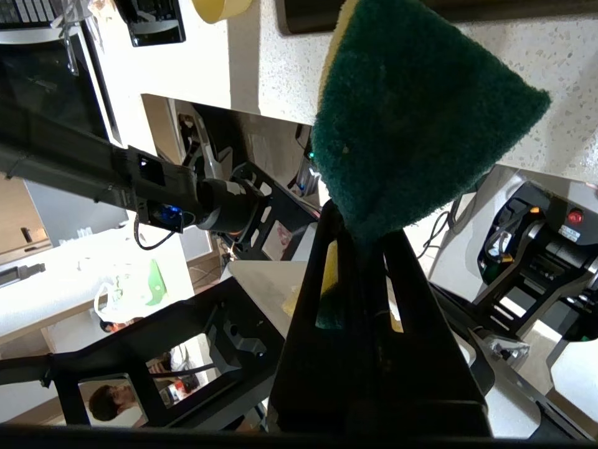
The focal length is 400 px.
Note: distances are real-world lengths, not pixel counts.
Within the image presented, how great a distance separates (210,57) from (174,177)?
0.218 meters

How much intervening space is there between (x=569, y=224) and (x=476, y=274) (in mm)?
308

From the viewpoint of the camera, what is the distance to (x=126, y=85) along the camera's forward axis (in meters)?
1.127

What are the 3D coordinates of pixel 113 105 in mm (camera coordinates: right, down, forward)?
(-592, -382, 1311)

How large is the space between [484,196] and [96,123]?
47.80 inches

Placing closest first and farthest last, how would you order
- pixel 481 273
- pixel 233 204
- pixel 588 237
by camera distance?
pixel 233 204 < pixel 588 237 < pixel 481 273

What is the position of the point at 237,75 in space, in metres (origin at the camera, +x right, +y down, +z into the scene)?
(-0.090, -0.219, 0.593)

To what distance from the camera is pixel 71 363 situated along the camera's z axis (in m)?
0.281

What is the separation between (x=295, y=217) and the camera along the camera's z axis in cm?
64.3

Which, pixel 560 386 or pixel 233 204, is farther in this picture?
pixel 560 386

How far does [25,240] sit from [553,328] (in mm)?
3366

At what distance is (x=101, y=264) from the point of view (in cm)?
164.8

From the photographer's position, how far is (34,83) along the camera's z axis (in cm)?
118.8

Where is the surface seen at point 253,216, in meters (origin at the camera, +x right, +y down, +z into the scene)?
(-0.075, -0.014, 0.674)

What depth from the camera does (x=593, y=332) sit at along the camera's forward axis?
0.898 meters

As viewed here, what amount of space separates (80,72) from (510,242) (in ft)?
4.287

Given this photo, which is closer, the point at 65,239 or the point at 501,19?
the point at 501,19

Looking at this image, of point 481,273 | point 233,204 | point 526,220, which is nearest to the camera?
point 233,204

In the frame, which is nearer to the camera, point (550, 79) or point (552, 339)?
point (550, 79)

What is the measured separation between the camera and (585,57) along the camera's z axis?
233mm

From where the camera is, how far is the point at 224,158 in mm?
2382

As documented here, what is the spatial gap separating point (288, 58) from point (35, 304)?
10.831ft

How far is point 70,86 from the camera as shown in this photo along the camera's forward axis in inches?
48.71
